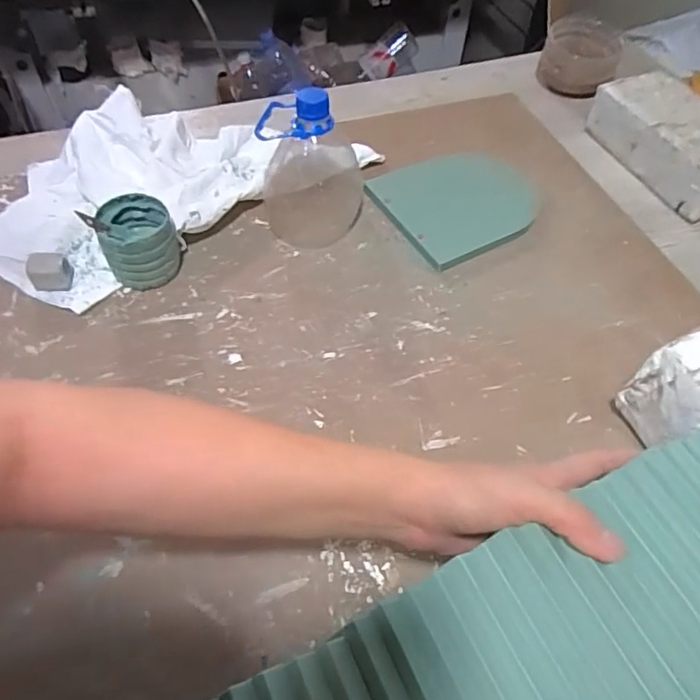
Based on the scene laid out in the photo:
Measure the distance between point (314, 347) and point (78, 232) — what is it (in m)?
0.282

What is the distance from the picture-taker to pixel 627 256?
1.925 feet

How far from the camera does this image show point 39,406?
10.62 inches

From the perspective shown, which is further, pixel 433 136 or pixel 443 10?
pixel 443 10

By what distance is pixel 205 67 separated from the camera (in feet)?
5.313

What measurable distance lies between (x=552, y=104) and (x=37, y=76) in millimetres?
1487

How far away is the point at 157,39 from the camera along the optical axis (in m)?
1.568

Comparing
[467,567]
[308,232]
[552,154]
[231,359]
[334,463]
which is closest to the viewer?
[467,567]

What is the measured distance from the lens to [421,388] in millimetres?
484

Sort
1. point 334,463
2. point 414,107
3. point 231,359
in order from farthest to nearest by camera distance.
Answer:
point 414,107
point 231,359
point 334,463

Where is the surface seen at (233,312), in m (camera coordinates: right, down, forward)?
(-0.111, -0.035, 0.530)

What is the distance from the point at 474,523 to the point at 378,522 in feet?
0.172

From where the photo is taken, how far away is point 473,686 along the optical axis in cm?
24.8

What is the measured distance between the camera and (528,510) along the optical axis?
0.280m

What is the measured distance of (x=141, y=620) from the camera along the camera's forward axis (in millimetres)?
364

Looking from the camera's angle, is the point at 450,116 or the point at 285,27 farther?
the point at 285,27

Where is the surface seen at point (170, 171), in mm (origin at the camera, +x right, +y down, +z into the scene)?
(-192, -191, 594)

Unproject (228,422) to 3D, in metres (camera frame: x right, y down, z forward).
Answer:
(-0.066, 0.040, 0.302)

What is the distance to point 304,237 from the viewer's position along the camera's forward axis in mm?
594

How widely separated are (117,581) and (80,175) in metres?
0.437

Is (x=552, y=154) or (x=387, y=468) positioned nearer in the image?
(x=387, y=468)

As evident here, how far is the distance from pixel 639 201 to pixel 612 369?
275 mm

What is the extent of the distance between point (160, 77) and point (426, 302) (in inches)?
57.16
